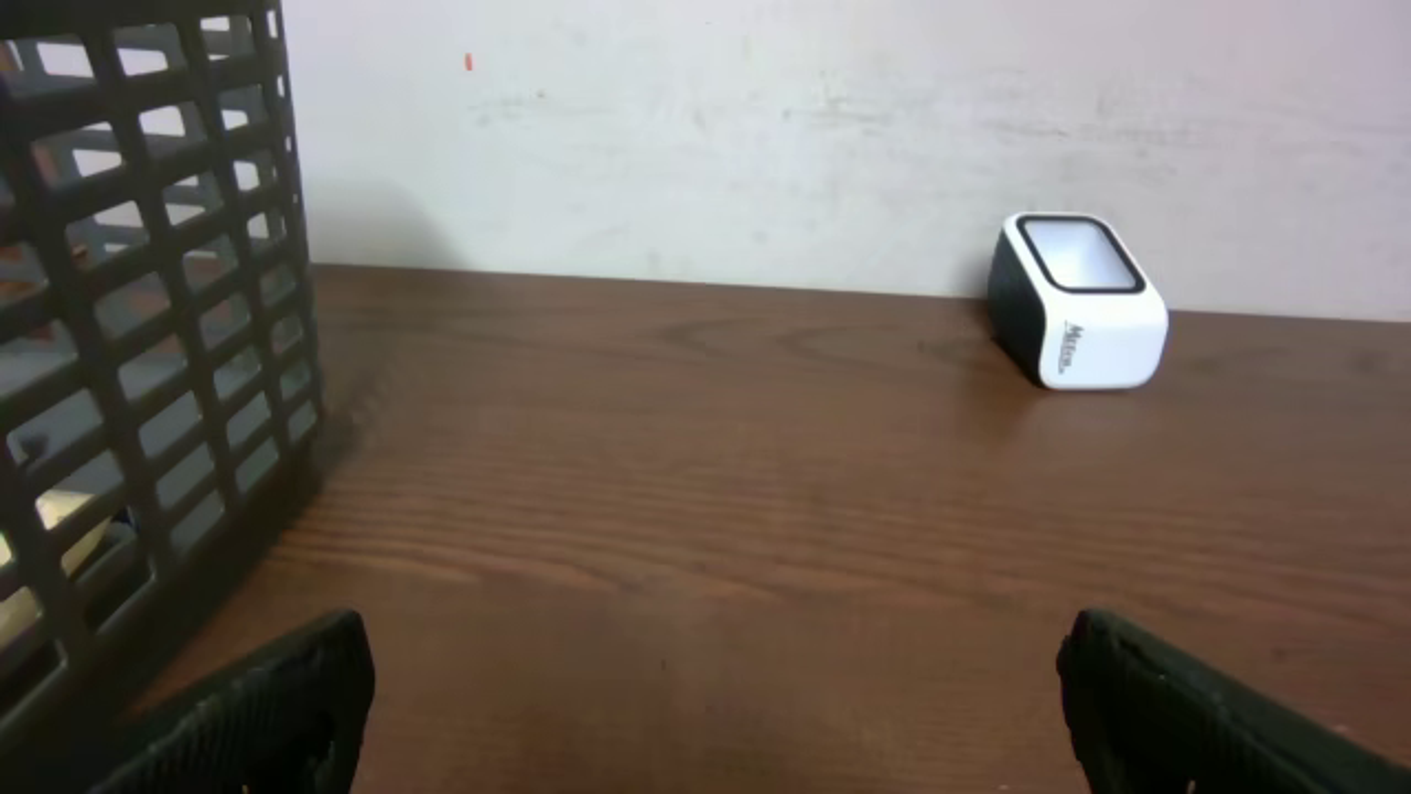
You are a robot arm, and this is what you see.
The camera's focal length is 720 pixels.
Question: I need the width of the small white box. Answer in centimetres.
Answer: Approximately 11.4cm.

